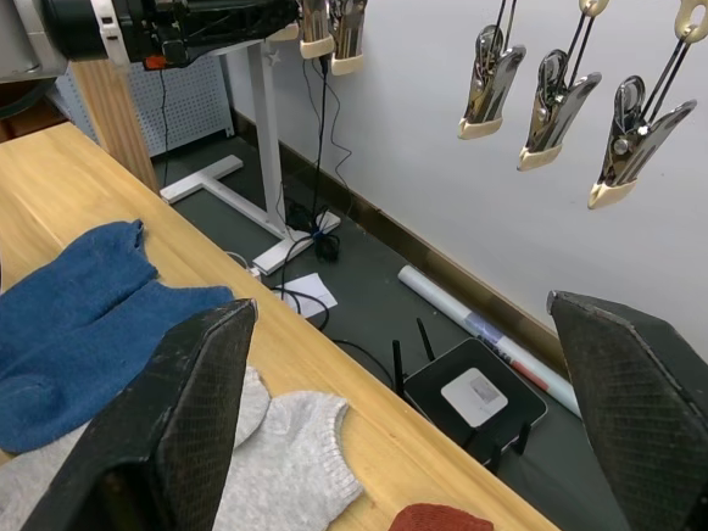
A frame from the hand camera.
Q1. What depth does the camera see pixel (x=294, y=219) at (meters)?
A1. It's about 1.348 m away.

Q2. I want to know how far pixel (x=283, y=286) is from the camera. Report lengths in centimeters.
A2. It's roughly 118.9 cm from the lens.

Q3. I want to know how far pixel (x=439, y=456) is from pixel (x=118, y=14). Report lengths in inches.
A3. The distance is about 13.0 in.

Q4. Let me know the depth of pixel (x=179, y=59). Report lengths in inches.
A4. 11.2 in from the camera.

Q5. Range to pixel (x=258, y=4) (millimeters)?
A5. It's about 280 mm away.

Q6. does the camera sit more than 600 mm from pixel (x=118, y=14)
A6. no

